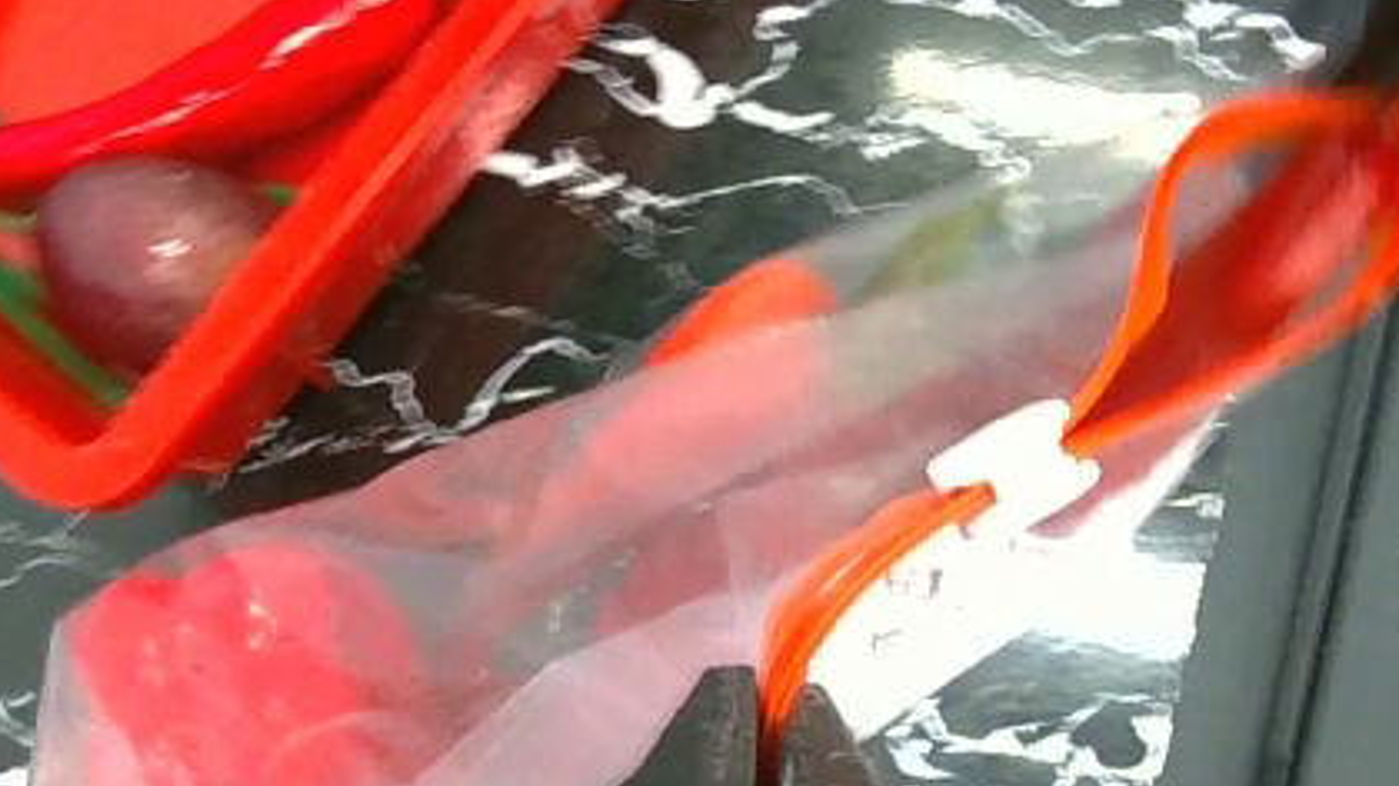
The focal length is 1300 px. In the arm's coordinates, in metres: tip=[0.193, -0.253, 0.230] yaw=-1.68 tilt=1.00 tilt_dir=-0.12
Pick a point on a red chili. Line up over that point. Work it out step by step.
Red chili: pixel (341, 28)
Spot straight below the gripper: (767, 713)
Gap right in the image ≈ -0.116 m
Gap up in the image ≈ 0.181 m
Image right, in the arm's axes = (cos(yaw), sin(yaw)) = (cos(-1.68), sin(-1.68)) = (-0.109, -0.994)
Image up, in the arm's axes = (-sin(yaw), cos(yaw)) = (0.994, -0.109)
Move = gap right × image right + gap up × image up = -0.116 × (-0.109, -0.994) + 0.181 × (0.994, -0.109) = (0.193, 0.096) m
Goal = tip + move = (0.193, -0.253) + (0.193, 0.096) = (0.386, -0.157) m
Length of the move = √(0.193² + 0.096²) = 0.216 m
Already lined up (within 0.02 m)? 0.216 ≥ 0.02, so no
